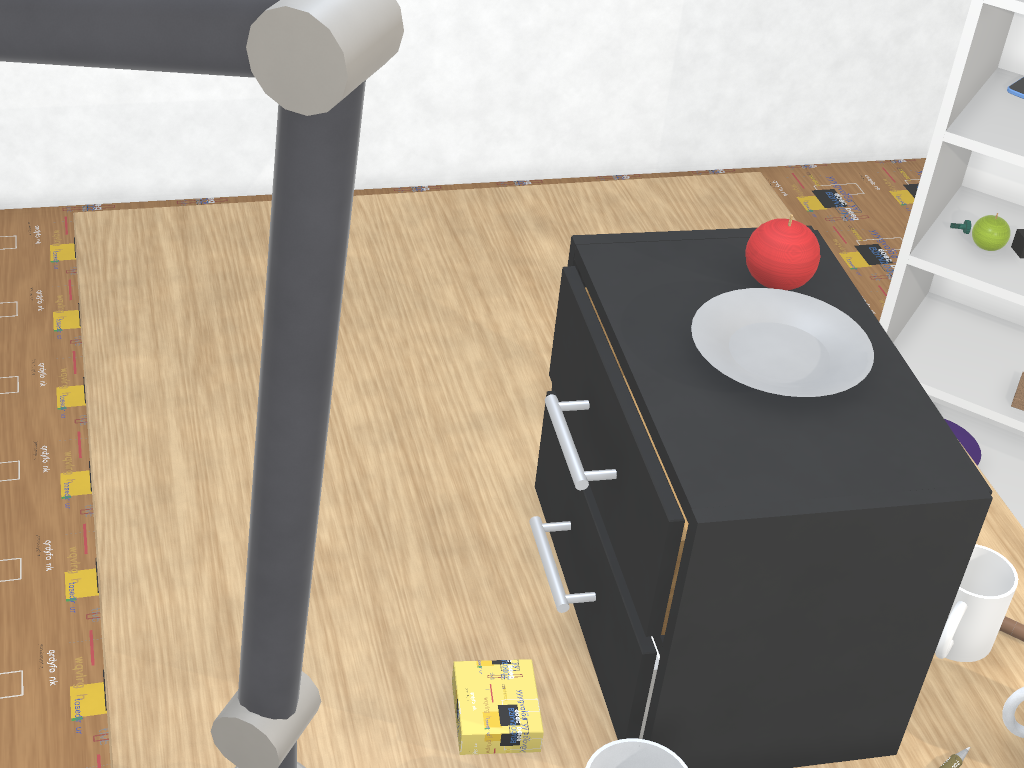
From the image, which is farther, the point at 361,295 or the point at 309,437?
the point at 361,295

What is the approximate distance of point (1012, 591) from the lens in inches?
52.99

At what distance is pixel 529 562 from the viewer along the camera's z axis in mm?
1440

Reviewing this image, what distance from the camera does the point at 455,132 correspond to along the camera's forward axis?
11.653 feet

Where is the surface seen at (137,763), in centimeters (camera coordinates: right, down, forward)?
(-30.0, 30.4, 122.1)

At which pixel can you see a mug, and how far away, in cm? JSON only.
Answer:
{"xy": [978, 612], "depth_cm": 134.7}

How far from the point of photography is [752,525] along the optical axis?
1.08 m

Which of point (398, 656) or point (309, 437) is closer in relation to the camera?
point (309, 437)

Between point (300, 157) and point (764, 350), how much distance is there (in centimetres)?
54.7

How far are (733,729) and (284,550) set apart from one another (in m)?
0.44

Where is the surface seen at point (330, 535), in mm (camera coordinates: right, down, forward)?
(-172, 144, 1445)

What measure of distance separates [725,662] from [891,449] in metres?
0.21

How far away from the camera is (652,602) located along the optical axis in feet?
3.75

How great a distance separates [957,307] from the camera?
115.52 inches

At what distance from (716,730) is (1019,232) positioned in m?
1.67

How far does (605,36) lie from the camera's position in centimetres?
349.4

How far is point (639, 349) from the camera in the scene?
4.014 ft

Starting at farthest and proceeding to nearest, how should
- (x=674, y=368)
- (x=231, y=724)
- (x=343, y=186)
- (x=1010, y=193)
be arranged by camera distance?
(x=1010, y=193) > (x=674, y=368) > (x=231, y=724) > (x=343, y=186)
